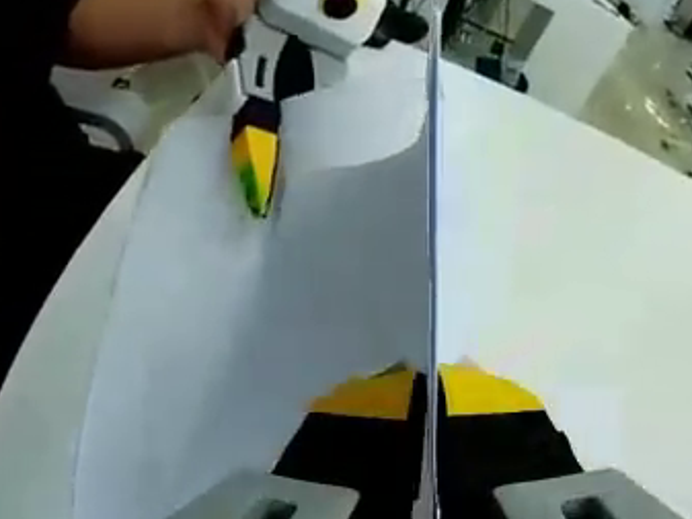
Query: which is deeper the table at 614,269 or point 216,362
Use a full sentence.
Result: Of the table at 614,269 and point 216,362, the one farther from the camera is the table at 614,269.
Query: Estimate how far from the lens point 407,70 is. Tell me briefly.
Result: Point 407,70 sits 51.1 cm from the camera.
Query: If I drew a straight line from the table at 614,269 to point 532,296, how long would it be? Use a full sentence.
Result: As the crow flies, the table at 614,269 to point 532,296 is 13.1 cm.
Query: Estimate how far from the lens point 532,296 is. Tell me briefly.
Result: The camera sees point 532,296 at a depth of 34.5 cm.
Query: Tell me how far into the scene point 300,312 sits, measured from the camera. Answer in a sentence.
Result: The distance from the camera to point 300,312 comes out to 27.6 cm.
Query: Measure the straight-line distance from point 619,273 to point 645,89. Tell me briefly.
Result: Point 619,273 and point 645,89 are 432.4 cm apart.
